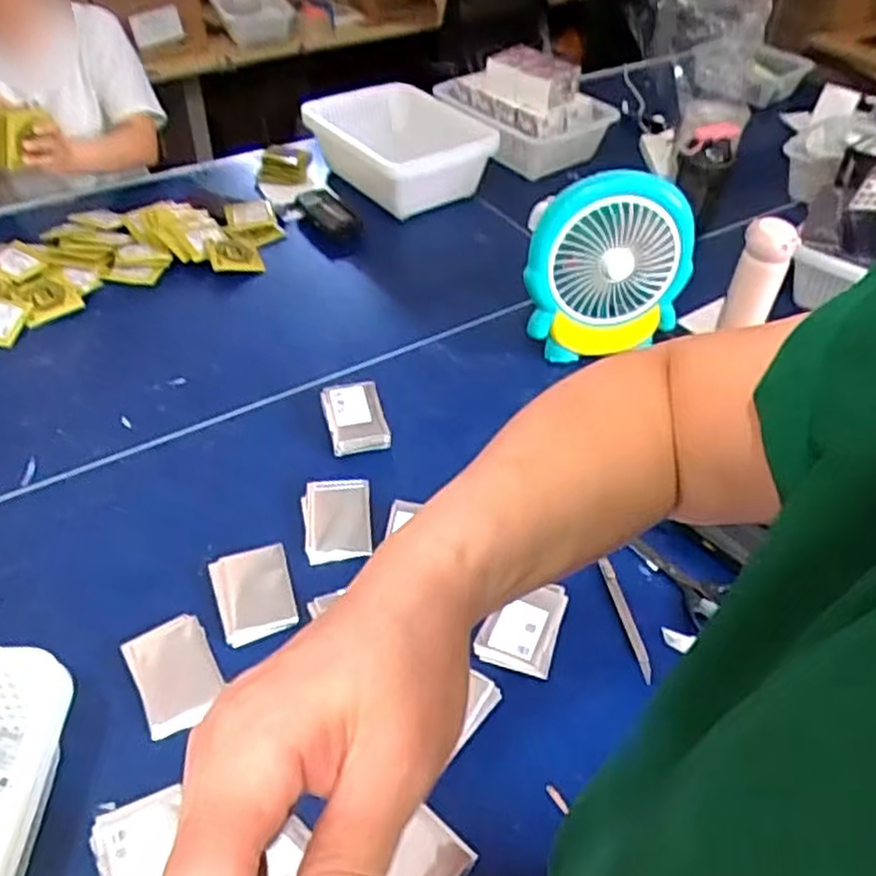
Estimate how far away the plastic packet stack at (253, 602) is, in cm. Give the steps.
Opposite edges: (242, 552), (264, 638)
Actual span ≈ 9.7 cm
Span in pixels = √((264 − 242)² + (638 − 552)²) = 89 px
Focal length ≈ 740 px
Distance = focal length × actual span / span in pixels = 740 × 9.7 / 89 = 80.7 cm
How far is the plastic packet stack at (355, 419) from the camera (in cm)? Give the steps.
Opposite edges: (350, 383), (363, 453)
Actual span ≈ 9.6 cm
Span in pixels = √((363 − 350)² + (453 − 383)²) = 71 px
Distance = focal length × actual span / span in pixels = 740 × 9.6 / 71 = 100.1 cm
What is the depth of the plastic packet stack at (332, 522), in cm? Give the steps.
Opposite edges: (336, 480), (336, 562)
Actual span ≈ 9.7 cm
Span in pixels = 562 − 480 = 82 px
Distance = focal length × actual span / span in pixels = 740 × 9.7 / 82 = 87.5 cm
